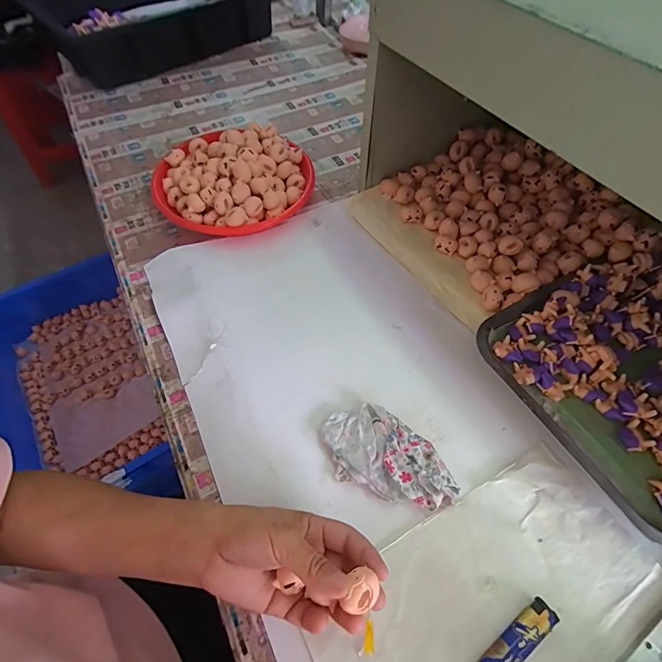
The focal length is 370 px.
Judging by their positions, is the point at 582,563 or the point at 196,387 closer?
the point at 582,563

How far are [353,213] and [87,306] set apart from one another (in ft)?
3.10

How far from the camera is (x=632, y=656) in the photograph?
0.945 feet

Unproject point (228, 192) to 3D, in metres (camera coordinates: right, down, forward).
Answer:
(-0.143, -0.193, 0.521)

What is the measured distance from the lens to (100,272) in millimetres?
1054

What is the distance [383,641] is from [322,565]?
9.9 cm

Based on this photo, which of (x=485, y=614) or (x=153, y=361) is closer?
(x=485, y=614)

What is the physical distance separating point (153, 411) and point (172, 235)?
0.56 m

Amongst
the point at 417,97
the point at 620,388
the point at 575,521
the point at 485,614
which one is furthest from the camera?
the point at 417,97

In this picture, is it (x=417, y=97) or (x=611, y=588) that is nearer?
(x=611, y=588)

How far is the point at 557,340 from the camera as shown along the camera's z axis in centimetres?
42.4

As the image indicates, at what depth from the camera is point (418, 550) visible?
0.33 m

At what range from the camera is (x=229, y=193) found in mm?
519

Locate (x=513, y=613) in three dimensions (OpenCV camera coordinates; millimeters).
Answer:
(149, 230, 304)

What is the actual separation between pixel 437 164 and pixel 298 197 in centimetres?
22.8

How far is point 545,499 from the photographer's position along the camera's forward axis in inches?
13.93

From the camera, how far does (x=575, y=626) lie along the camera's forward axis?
0.995 ft

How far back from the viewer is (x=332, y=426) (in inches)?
15.11

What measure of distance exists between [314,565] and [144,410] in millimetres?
805

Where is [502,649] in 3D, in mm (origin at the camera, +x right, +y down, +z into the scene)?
(133, 246, 288)

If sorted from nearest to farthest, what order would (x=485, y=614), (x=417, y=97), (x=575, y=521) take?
(x=485, y=614), (x=575, y=521), (x=417, y=97)

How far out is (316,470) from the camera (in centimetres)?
36.8

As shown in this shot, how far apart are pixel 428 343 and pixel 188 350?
11.10 inches
